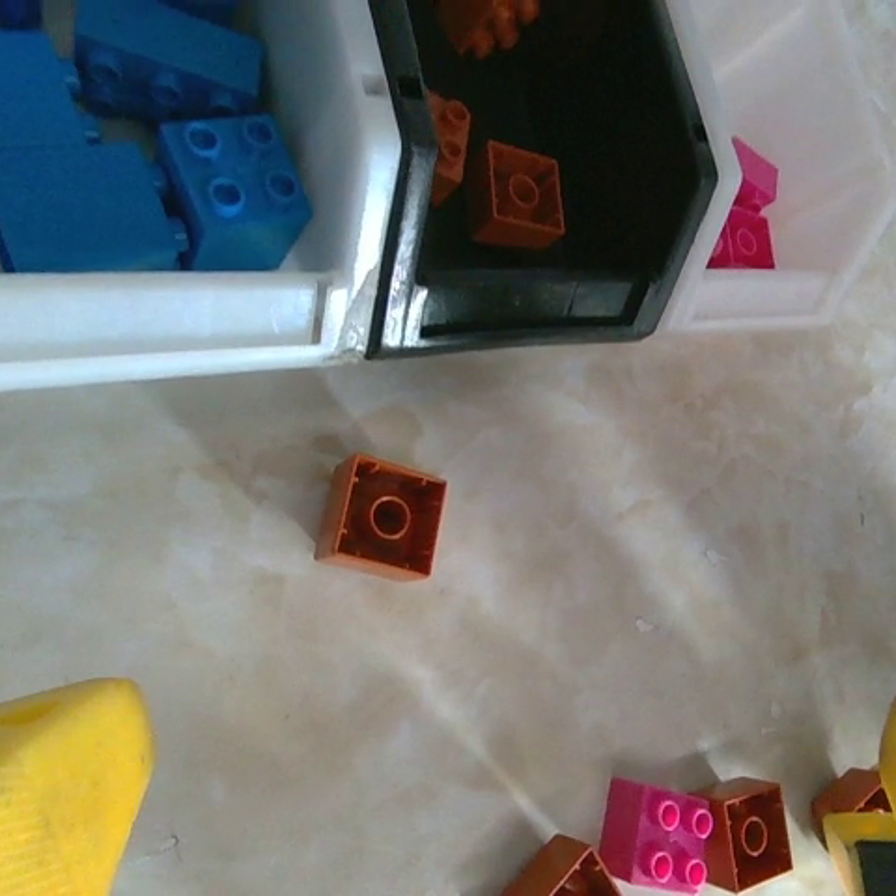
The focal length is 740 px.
Q1. Would the gripper be moving toward the orange-brown lego at (x=379, y=531) if it shifted to the right?
A. No B. Yes
A1. A

Q2. With fingertips that can travel 440 mm in a straight line, would the gripper manage to reach the orange lego at (x=450, y=112)?
A. Yes B. No
A2. A

Q3. hey, in this photo is the orange-brown lego at (x=379, y=531) on the left or right side of the blue lego at (x=243, y=204)?
A. right B. left
A3. A

Q4. Should the blue lego at (x=243, y=204) go down or up in the frame in order to reach the orange-brown lego at (x=379, y=531)?
A. down B. up
A4. A

Q5. After a forward step of 300 mm, would the gripper's fingertips sit beyond the blue lego at (x=243, y=204)?
A. Yes B. No
A5. A

Q6. If the gripper moves 70 mm straight forward, do its fingertips undershoot the position level with the orange-brown lego at (x=379, y=531)?
A. Yes B. No
A6. A

